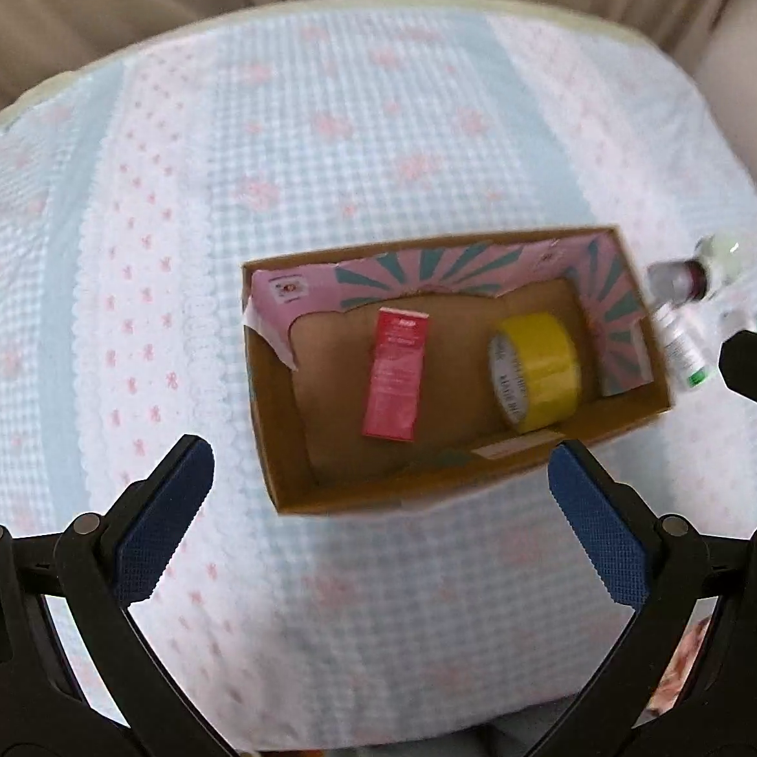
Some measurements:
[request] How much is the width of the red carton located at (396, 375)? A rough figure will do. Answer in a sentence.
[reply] I'd put it at 45 mm.
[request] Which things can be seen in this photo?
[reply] There is an open cardboard box, a red carton, a yellow tape roll, a few small bottles, a patterned cloth and a black gripper with blue pads.
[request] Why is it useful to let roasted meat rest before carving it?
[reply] Resting helps the meat hold on to its juices, so less runs out when it is cut.
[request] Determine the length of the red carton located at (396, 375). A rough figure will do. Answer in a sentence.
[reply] I make the red carton located at (396, 375) about 109 mm.
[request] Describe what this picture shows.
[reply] A two-fingered gripper with blue pads is held above a patterned cloth, where an open cardboard box holds a red carton and a roll of yellow tape, with some small bottles to the right.
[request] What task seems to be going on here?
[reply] Putting items into or taking them out of a box
